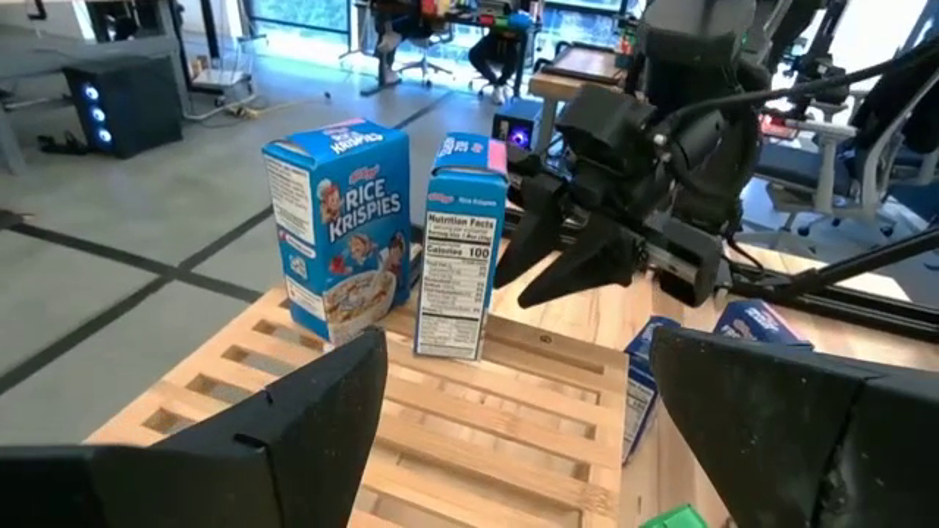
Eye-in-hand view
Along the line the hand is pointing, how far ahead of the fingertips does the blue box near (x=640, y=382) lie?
251 mm ahead.
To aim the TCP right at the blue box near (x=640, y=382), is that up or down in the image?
It's down.
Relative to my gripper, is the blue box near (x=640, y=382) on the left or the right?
Right, I think.
